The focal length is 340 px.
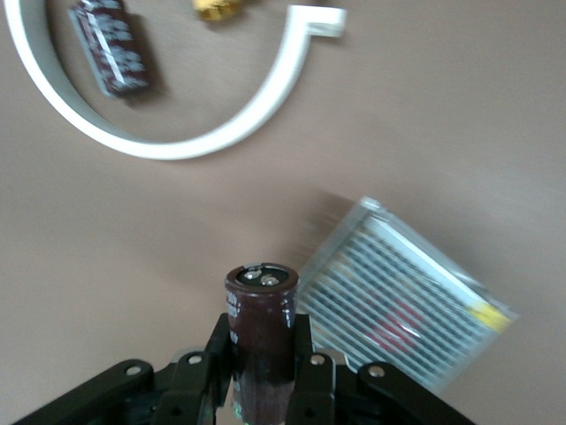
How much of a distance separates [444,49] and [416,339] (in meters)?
0.173

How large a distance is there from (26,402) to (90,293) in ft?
0.369

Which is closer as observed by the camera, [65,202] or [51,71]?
[51,71]

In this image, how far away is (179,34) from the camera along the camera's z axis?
20.4cm

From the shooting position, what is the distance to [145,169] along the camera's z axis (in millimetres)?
222

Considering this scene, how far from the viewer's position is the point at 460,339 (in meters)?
0.200

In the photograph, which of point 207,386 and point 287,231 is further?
point 287,231

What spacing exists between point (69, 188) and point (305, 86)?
0.168m

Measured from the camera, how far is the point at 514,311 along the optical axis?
0.237m

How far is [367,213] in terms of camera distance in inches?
8.28

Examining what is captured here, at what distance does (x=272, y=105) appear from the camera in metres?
0.192

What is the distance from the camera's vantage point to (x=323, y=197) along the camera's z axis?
22.3 cm

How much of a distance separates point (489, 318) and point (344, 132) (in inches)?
5.43

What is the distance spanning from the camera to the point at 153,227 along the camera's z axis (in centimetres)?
23.1

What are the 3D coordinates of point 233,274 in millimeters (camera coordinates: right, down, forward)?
(-21, 23, 137)

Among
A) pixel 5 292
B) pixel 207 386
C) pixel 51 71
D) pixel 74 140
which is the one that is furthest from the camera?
pixel 5 292

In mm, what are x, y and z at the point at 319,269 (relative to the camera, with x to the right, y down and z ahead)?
(21, 33, 214)

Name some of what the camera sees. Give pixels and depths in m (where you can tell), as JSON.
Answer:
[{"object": "dark maroon electrolytic capacitor", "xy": [261, 310], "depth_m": 0.125}, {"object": "ring", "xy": [55, 87]}]
